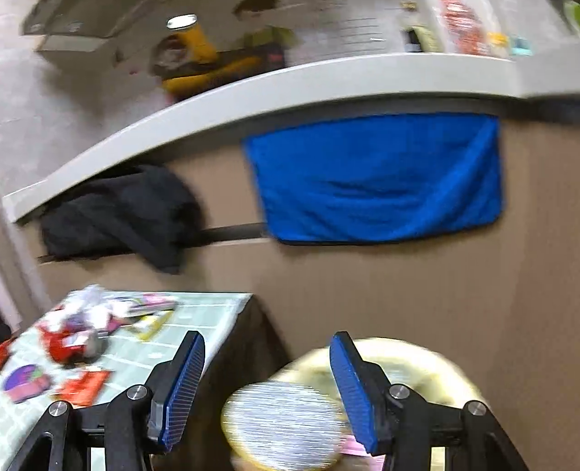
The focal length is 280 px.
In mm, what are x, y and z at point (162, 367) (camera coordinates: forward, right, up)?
(81, -43, -45)

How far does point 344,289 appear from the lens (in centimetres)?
43.1

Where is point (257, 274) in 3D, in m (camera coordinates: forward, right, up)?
(0.463, -0.054, -0.065)

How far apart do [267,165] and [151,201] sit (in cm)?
21.1

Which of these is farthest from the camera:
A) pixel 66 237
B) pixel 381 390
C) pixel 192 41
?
pixel 66 237

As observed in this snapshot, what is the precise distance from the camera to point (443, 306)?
39.4 centimetres

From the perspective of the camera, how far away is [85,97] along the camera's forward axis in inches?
37.14

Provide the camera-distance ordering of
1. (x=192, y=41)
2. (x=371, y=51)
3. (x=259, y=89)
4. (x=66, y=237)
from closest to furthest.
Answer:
(x=259, y=89), (x=192, y=41), (x=66, y=237), (x=371, y=51)

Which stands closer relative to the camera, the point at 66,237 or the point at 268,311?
the point at 268,311

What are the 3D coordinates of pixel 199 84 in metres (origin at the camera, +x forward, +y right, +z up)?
(0.561, -0.200, 0.357)

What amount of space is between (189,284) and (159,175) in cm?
21.7

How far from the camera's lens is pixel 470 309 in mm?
383

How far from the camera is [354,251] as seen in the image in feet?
1.328

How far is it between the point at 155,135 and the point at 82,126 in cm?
96.7

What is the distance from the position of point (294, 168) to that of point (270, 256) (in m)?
0.148

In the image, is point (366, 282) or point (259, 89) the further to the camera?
point (366, 282)

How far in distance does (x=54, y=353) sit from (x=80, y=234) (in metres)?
0.319

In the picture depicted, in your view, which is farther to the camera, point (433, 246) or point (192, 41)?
point (192, 41)

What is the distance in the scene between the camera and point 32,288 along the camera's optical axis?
27.17 inches

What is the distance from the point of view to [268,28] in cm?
78.5

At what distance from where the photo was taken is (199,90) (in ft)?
1.909

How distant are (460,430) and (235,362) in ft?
1.192

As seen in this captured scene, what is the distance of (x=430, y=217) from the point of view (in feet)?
1.139
